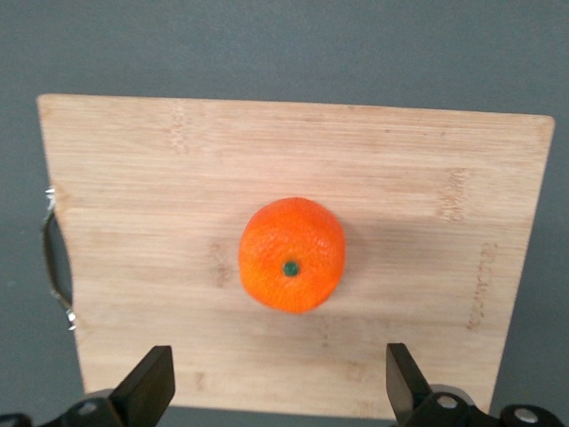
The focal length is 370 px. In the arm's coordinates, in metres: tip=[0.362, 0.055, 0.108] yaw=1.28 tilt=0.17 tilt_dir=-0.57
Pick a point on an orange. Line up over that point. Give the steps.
Orange: at (291, 254)
Where the gripper would land: (290, 314)
Gap right in the picture: about 0.001 m
Gap up in the picture: about 0.038 m
Picture right, in the arm's axes = (cos(yaw), sin(yaw)) = (cos(1.28), sin(1.28)) = (0.287, 0.958)
Picture up, in the arm's axes = (-sin(yaw), cos(yaw)) = (-0.958, 0.287)
Move = gap right * picture right + gap up * picture up = 0.001 * (0.287, 0.958) + 0.038 * (-0.958, 0.287) = (-0.036, 0.012) m
Goal = tip + move = (0.362, 0.055) + (-0.036, 0.012) = (0.326, 0.067) m
Length of the move = sqrt((-0.036)^2 + 0.012^2) = 0.038 m
Lined up to begin with (within 0.02 m)? 0.038 >= 0.02, so no
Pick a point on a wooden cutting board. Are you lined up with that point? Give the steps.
Wooden cutting board: at (424, 188)
Where the gripper would land: (290, 314)
Gap right in the picture: about 0.086 m
Gap up in the picture: about 0.065 m
Picture right, in the arm's axes = (cos(yaw), sin(yaw)) = (cos(1.28), sin(1.28)) = (0.287, 0.958)
Picture up, in the arm's axes = (-sin(yaw), cos(yaw)) = (-0.958, 0.287)
Move = gap right * picture right + gap up * picture up = 0.086 * (0.287, 0.958) + 0.065 * (-0.958, 0.287) = (-0.038, 0.101) m
Goal = tip + move = (0.362, 0.055) + (-0.038, 0.101) = (0.324, 0.156) m
Length of the move = sqrt((-0.038)^2 + 0.101^2) = 0.108 m
Lined up (within 0.02 m)? 0.108 >= 0.02, so no
